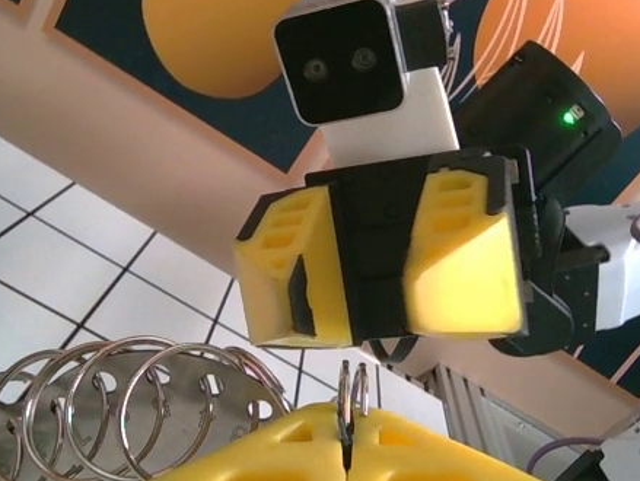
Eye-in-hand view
(1) Work out how far the surface at [25, 50] is from the camera's viewpoint.
(A) 115cm (B) 65cm
Solution: B
(2) Figure out the depth difference between the surface at [201, 28] and the closer surface at [459, 174]
(A) 21cm (B) 45cm
Solution: B
(3) What distance is the surface at [174, 94] from the camera at?
(A) 67cm (B) 39cm
Solution: A
(4) At what distance from the camera does the surface at [462, 76] appear?
(A) 64cm (B) 23cm (C) 39cm
Solution: A
(5) So is the surface at [564, 296] further from the camera than 10cm, would you say?
(A) Yes (B) No
Solution: A
(6) I'd like to know the distance between the surface at [25, 50] and the surface at [174, 94].
(A) 5cm (B) 17cm (C) 9cm
Solution: B
(7) distance from the surface at [459, 174] to the surface at [462, 76]?
(A) 25cm (B) 50cm (C) 6cm (D) 12cm
Solution: B
